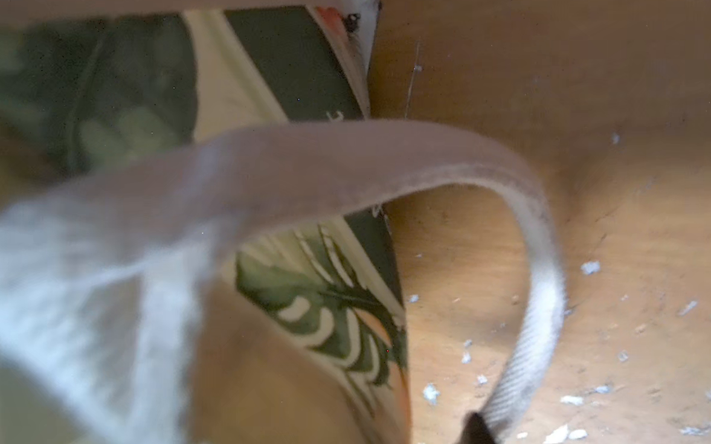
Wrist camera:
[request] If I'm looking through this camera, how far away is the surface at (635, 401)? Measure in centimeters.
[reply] 17.4
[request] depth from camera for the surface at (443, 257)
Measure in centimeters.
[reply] 23.0
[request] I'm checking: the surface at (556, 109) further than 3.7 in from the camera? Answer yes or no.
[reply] yes
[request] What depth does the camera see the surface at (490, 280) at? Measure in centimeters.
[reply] 21.3
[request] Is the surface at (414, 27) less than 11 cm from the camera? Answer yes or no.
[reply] no
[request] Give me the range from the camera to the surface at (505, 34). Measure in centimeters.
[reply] 20.2
